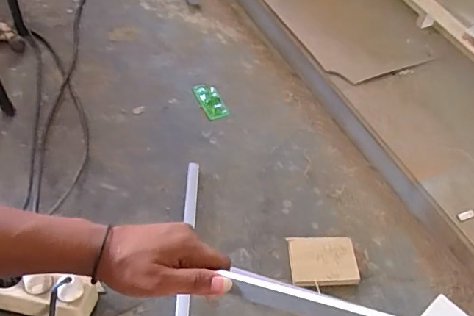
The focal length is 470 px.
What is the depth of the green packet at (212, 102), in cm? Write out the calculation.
Edges: (200, 84), (220, 118)
Physical size ≈ 7.9 cm
Size in pixels = √((220 - 200)² + (118 - 84)²) = 39 px
Distance from the camera = focal length × physical size / size in pixels = 470 × 7.9 / 39 = 95.2 cm
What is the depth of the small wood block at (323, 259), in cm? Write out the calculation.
Edges: (289, 261), (357, 261)
Physical size ≈ 10.6 cm
Size in pixels = 357 - 289 = 68 px
Distance from the camera = focal length × physical size / size in pixels = 470 × 10.6 / 68 = 73.3 cm
